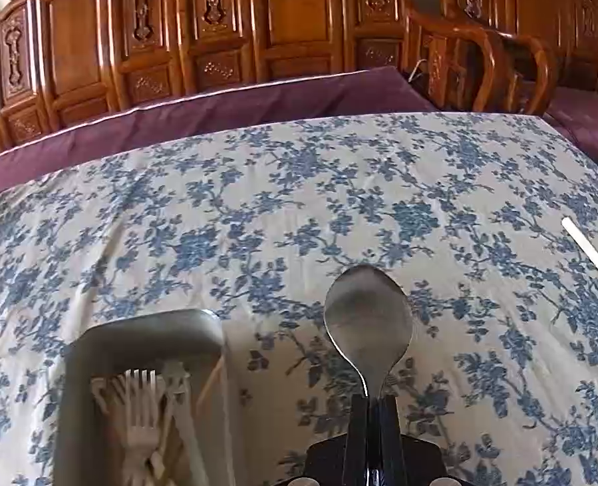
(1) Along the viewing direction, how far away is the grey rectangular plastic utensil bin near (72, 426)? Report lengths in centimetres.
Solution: 22.6
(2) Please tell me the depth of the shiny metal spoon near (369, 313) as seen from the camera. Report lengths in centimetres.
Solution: 14.3
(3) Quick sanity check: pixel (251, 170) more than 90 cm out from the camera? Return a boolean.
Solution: false
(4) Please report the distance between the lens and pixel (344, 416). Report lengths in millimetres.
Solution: 259
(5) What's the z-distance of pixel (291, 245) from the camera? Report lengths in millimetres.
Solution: 401
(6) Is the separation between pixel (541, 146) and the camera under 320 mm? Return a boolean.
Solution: false
